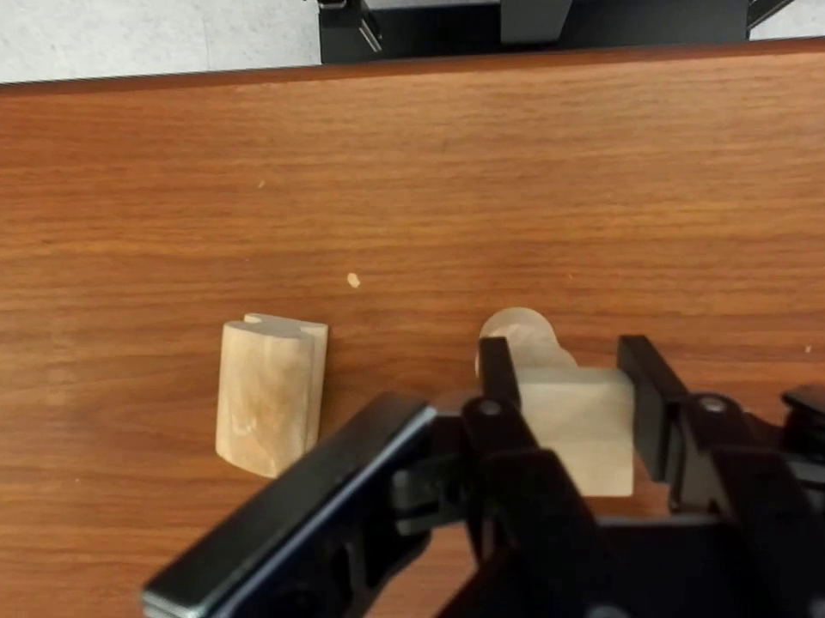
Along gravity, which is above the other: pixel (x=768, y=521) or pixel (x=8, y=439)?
Pixel (x=768, y=521)
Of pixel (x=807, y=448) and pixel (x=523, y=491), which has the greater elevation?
Pixel (x=523, y=491)
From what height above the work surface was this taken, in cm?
23.4 cm
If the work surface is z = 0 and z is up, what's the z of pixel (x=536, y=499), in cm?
14.9 cm
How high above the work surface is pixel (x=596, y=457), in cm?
8.0 cm
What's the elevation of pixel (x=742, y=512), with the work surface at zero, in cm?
15.0 cm
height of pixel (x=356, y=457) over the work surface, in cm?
13.3 cm
